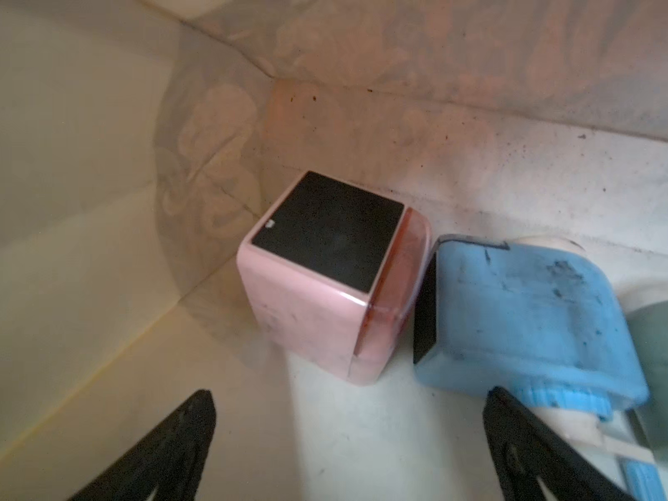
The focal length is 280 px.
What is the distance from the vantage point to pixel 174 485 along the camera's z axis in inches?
3.34

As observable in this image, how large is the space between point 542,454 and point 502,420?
0.019 m

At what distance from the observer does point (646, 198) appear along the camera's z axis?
134 mm

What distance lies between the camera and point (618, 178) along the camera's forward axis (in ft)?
0.457

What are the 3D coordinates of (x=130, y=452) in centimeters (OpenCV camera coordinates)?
(-4.9, 4.6, 7.2)

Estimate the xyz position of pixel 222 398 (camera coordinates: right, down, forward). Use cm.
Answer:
(-6.3, 7.8, 16.5)

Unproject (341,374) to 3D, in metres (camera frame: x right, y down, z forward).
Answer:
(0.005, 0.061, 0.149)

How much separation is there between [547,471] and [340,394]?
10.1 centimetres

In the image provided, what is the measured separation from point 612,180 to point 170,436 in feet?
0.719

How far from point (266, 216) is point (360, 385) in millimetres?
95

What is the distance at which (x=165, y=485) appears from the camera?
0.084 m

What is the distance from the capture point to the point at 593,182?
144mm

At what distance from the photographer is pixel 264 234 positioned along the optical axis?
0.411 ft

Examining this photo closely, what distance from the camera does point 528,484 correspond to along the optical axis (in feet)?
0.253

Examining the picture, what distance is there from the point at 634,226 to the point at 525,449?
0.137m

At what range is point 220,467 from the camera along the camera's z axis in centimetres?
16.0

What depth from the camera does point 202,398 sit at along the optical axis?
9.4 cm
